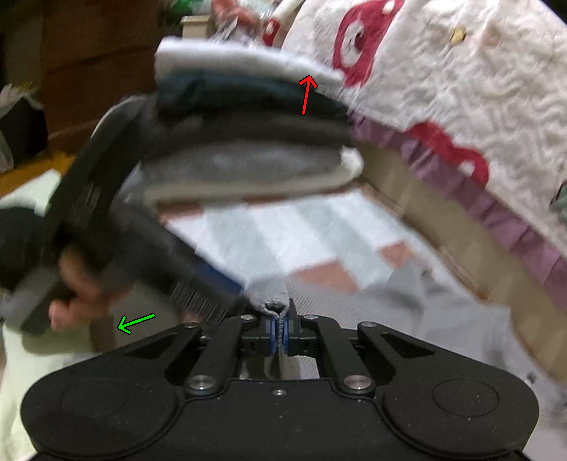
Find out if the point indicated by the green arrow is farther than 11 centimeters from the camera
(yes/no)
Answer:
yes
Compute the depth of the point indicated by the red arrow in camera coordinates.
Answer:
32.1 centimeters
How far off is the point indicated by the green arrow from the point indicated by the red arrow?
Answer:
39.3 centimeters
